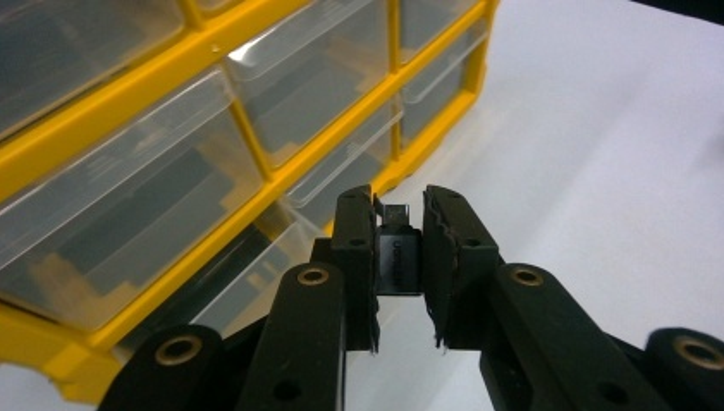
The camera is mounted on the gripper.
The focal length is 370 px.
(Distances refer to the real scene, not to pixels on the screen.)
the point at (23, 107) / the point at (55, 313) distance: 3.5 inches
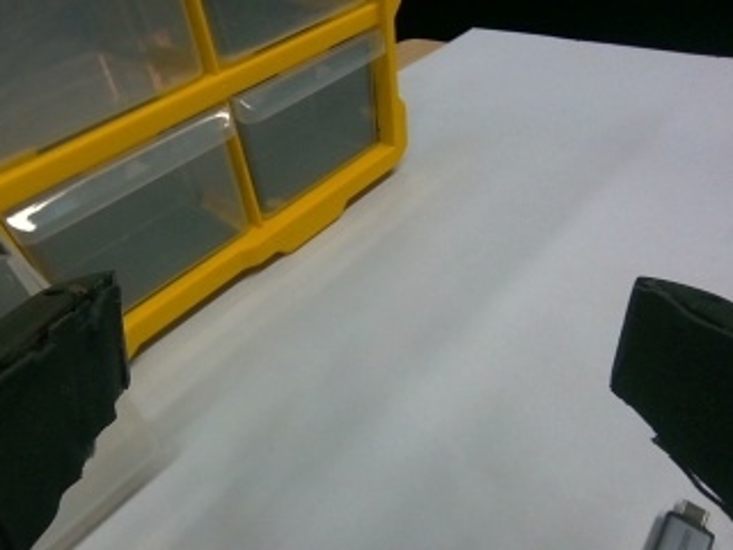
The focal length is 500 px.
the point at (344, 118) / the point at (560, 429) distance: 8.7 inches
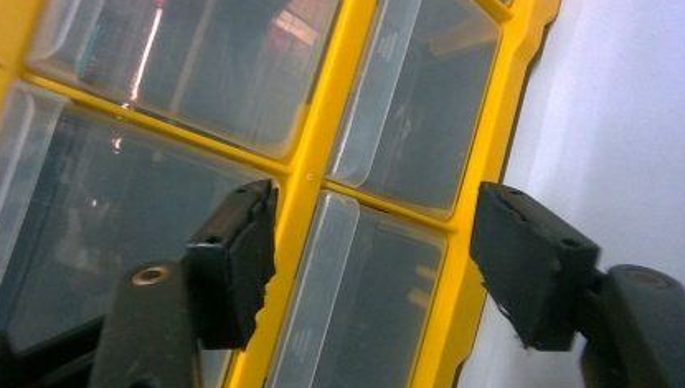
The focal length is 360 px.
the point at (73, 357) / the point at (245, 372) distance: 3.1 inches
